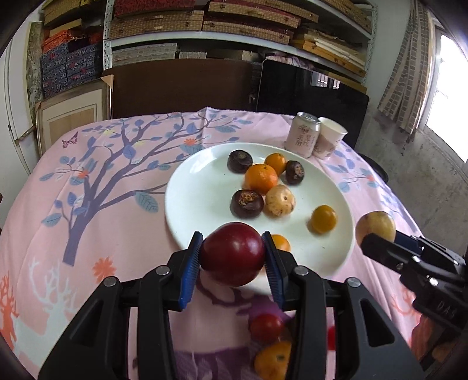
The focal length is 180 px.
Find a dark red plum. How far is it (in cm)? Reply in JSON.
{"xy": [232, 257], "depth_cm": 9.1}
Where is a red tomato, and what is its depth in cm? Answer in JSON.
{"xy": [265, 327], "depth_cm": 12.2}
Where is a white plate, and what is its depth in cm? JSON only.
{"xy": [199, 187], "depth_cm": 25.4}
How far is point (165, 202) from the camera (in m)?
0.19
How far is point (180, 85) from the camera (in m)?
0.87
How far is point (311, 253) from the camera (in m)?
0.20
